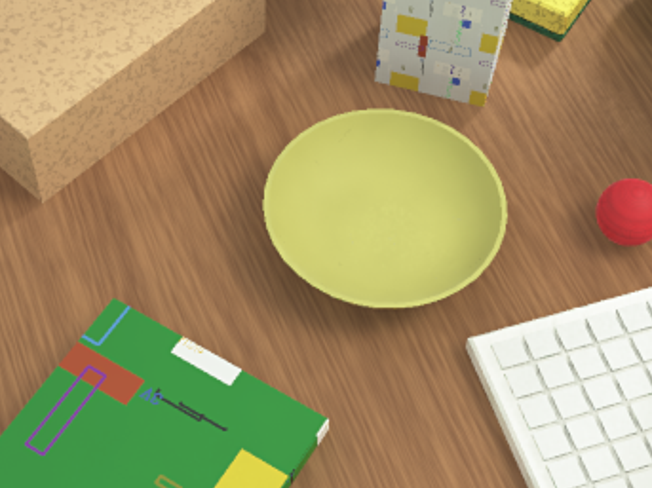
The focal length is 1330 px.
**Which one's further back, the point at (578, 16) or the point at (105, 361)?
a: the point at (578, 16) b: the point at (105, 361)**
a: the point at (578, 16)

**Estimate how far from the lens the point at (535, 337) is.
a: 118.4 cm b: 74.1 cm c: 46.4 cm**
b: 74.1 cm

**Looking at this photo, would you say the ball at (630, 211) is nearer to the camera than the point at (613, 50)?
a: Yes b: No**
a: Yes

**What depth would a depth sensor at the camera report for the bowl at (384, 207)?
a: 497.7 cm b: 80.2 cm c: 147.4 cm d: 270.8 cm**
b: 80.2 cm

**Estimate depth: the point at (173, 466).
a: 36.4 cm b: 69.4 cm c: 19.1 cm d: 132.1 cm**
b: 69.4 cm

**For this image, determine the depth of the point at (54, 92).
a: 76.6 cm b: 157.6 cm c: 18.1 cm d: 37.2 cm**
a: 76.6 cm

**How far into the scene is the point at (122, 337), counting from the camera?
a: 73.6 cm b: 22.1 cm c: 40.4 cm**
a: 73.6 cm

